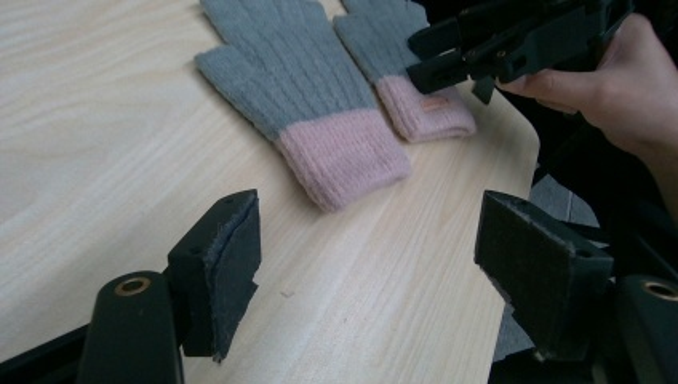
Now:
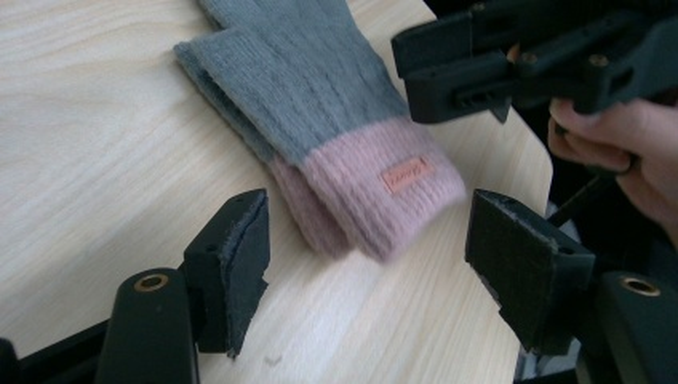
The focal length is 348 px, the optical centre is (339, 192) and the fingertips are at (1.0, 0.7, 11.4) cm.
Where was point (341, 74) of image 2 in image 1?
[316, 75]
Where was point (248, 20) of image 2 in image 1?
[244, 35]
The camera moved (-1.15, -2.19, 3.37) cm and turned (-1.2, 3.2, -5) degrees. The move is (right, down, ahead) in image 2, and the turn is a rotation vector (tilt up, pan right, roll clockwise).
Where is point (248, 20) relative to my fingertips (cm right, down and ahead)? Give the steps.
Same point in image 1: (244, 35)
Lens distortion: small, but the parallax is too slight for a reliable depth
Estimated depth ≈ 17.4 cm
Right of the camera = (x − centre x) × depth ÷ focal length = (248 − 339) × 17.4 ÷ 348 = -4.5 cm
Down from the camera = (y − centre y) × depth ÷ focal length = (20 − 192) × 17.4 ÷ 348 = -8.6 cm
Offset = (right, down, depth) − fingertips = (-4.5, -8.6, 17.4) − (1.0, 0.7, 11.4) = (-5.5, -9.3, 6.0) cm
Between the fingers? no
